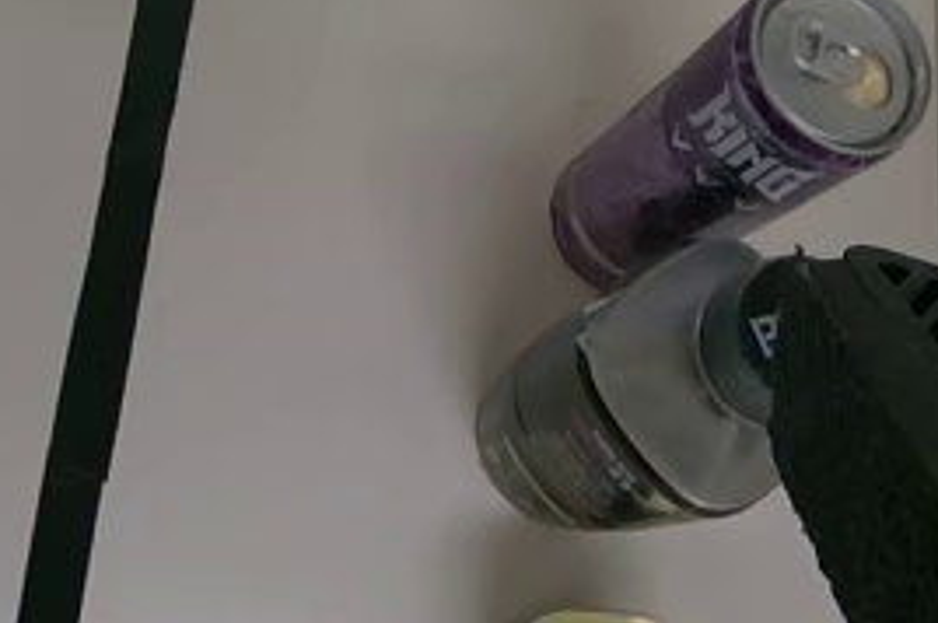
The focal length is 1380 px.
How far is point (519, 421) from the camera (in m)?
0.422
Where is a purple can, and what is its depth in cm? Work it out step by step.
Pixel: (810, 85)
Opposite edges: (692, 56), (778, 213)
Size in the image = √((778 − 692)² + (213 − 56)²) = 179 px
Physical size ≈ 5.1 cm
Distance from the camera = focal length × physical size / size in the image = 1380 × 5.1 / 179 = 39.3 cm
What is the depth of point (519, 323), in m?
0.485
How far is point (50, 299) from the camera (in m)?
0.446
